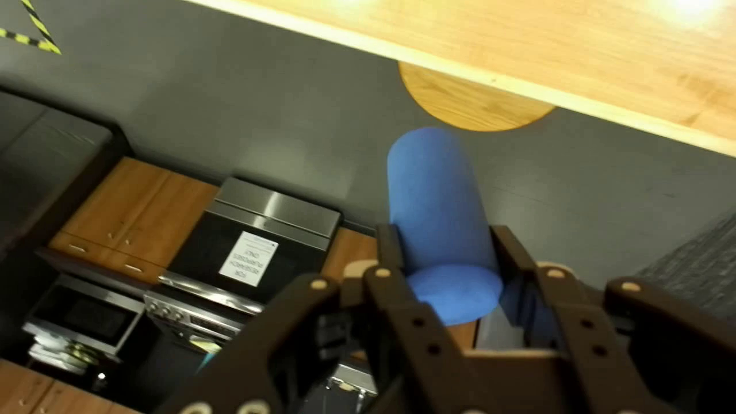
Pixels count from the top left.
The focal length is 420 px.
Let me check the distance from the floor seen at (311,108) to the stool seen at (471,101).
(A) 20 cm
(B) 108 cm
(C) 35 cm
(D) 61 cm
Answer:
(B) 108 cm
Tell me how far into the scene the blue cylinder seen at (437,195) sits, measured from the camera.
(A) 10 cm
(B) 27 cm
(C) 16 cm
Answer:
(C) 16 cm
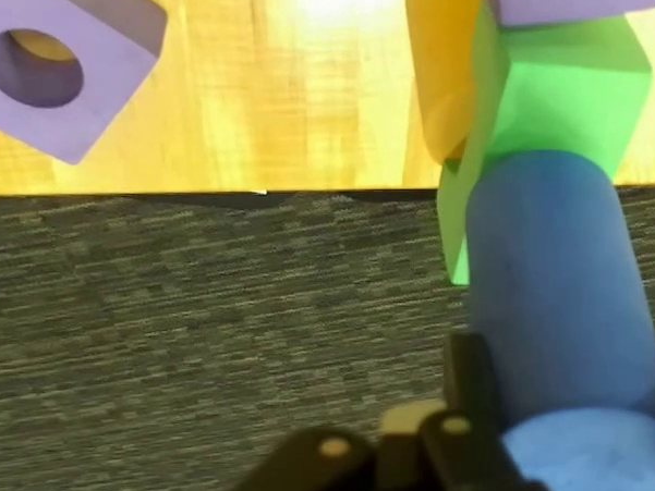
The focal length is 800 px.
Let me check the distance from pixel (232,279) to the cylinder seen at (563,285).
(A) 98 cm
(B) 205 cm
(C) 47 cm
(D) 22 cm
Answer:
(B) 205 cm
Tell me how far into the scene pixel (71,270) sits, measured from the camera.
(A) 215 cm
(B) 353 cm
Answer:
(A) 215 cm
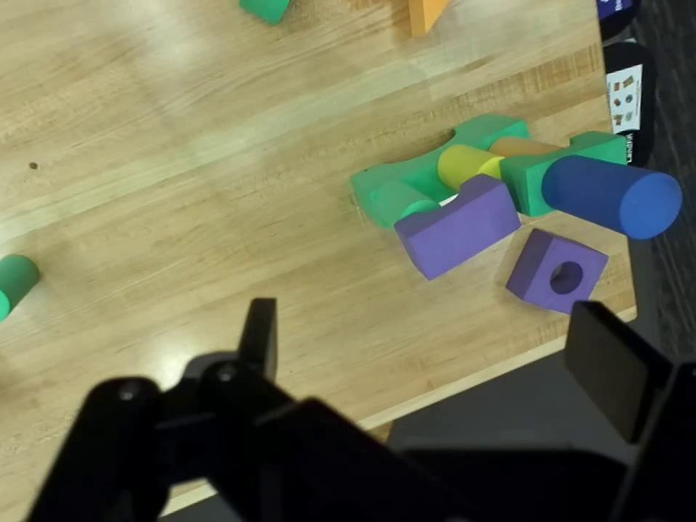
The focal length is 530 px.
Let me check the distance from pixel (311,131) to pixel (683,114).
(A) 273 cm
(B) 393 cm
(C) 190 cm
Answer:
(C) 190 cm
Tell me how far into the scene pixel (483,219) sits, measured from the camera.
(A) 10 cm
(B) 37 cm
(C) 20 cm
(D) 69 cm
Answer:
(B) 37 cm
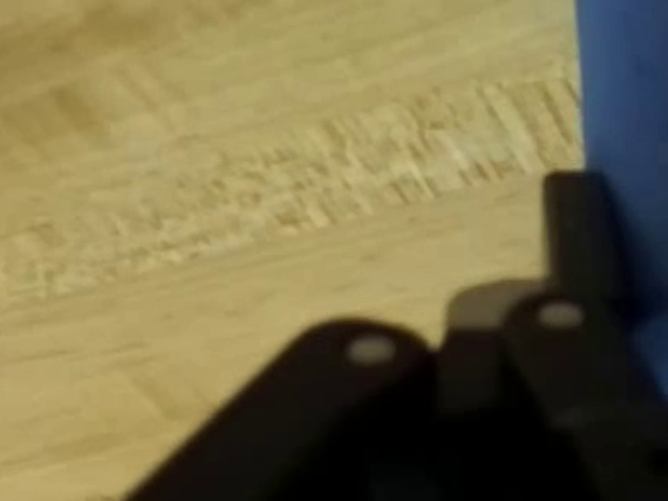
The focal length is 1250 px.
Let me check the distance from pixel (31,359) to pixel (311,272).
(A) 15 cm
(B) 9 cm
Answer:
(B) 9 cm
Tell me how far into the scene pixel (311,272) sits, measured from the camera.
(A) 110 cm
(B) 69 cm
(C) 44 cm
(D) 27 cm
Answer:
(D) 27 cm
